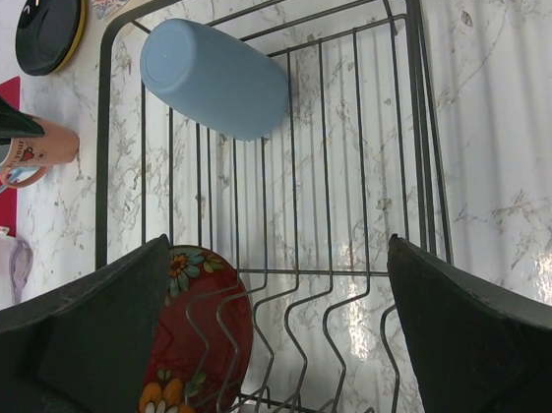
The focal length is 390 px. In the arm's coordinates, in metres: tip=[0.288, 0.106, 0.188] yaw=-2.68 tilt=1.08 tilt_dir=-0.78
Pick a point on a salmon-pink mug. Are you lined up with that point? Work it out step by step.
Salmon-pink mug: at (49, 150)
Where the gripper would land, going straight down: (395, 243)
Gap right in the image ≈ -0.409 m
Gap up in the image ≈ 0.115 m
Image right, in the arm's axes = (cos(yaw), sin(yaw)) = (cos(-2.68), sin(-2.68)) = (-0.895, -0.445)
Image up, in the arm's axes = (-sin(yaw), cos(yaw)) = (0.445, -0.895)
Move = gap right * image right + gap up * image up = -0.409 * (-0.895, -0.445) + 0.115 * (0.445, -0.895) = (0.417, 0.079) m
Goal = tip + move = (0.288, 0.106) + (0.417, 0.079) = (0.705, 0.185) m
Distance to move = sqrt(0.417^2 + 0.079^2) = 0.424 m
Lined up (within 0.02 m)? 0.424 >= 0.02, so no
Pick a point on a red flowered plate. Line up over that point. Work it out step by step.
Red flowered plate: at (198, 273)
Where the gripper would land, going straight down: (395, 243)
Gap right in the image ≈ -0.151 m
Gap up in the image ≈ -0.024 m
Image right, in the arm's axes = (cos(yaw), sin(yaw)) = (cos(-2.68), sin(-2.68)) = (-0.895, -0.445)
Image up, in the arm's axes = (-sin(yaw), cos(yaw)) = (0.445, -0.895)
Move = gap right * image right + gap up * image up = -0.151 * (-0.895, -0.445) + (-0.024) * (0.445, -0.895) = (0.124, 0.089) m
Goal = tip + move = (0.288, 0.106) + (0.124, 0.089) = (0.412, 0.195) m
Distance to move = sqrt(0.124^2 + 0.089^2) = 0.153 m
Lined up already (within 0.02 m)? 0.153 >= 0.02, so no
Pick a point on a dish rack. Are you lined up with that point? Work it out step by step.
Dish rack: at (302, 205)
Where the gripper would land, going straight down: (395, 243)
Gap right in the image ≈ -0.080 m
Gap up in the image ≈ 0.034 m
Image right, in the arm's axes = (cos(yaw), sin(yaw)) = (cos(-2.68), sin(-2.68)) = (-0.895, -0.445)
Image up, in the arm's axes = (-sin(yaw), cos(yaw)) = (0.445, -0.895)
Move = gap right * image right + gap up * image up = -0.080 * (-0.895, -0.445) + 0.034 * (0.445, -0.895) = (0.087, 0.005) m
Goal = tip + move = (0.288, 0.106) + (0.087, 0.005) = (0.375, 0.111) m
Distance to move = sqrt(0.087^2 + 0.005^2) = 0.087 m
Lined up (within 0.02 m)? 0.087 >= 0.02, so no
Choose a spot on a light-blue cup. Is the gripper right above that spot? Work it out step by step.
Light-blue cup: at (209, 75)
Where the gripper would land, going straight down: (395, 243)
Gap right in the image ≈ -0.087 m
Gap up in the image ≈ 0.112 m
Image right, in the arm's axes = (cos(yaw), sin(yaw)) = (cos(-2.68), sin(-2.68)) = (-0.895, -0.445)
Image up, in the arm's axes = (-sin(yaw), cos(yaw)) = (0.445, -0.895)
Move = gap right * image right + gap up * image up = -0.087 * (-0.895, -0.445) + 0.112 * (0.445, -0.895) = (0.128, -0.062) m
Goal = tip + move = (0.288, 0.106) + (0.128, -0.062) = (0.416, 0.044) m
Distance to move = sqrt(0.128^2 + (-0.062)^2) = 0.142 m
Lined up (within 0.02 m)? 0.142 >= 0.02, so no
